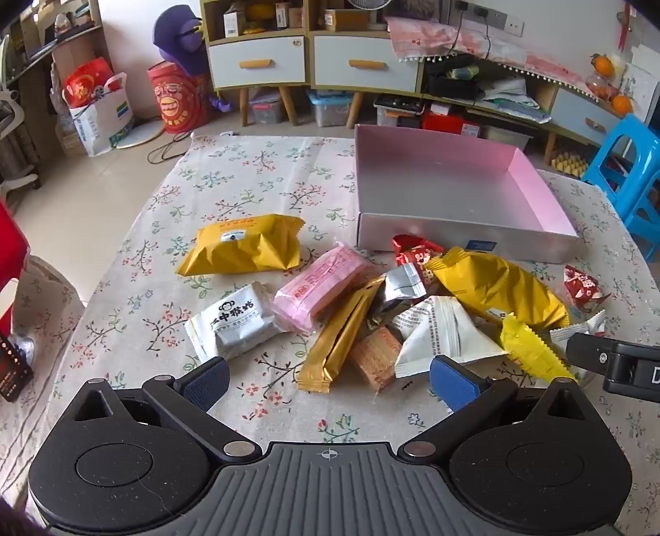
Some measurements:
From where this photo was taken, how far away is the surface at column 333, row 262? Roughly is fine. Tell me briefly.
Maybe 263 mm.
Identify the one closer to the camera: the surface at column 245, row 169 or the surface at column 450, row 58. Tell me briefly.
The surface at column 245, row 169 is closer.
i need the depth for the surface at column 126, row 287
Roughly is fine. Tell me briefly.
Roughly 281 mm.
For this image, is the camera closer to the surface at column 466, row 105 or not, when compared with the surface at column 170, row 116?
yes
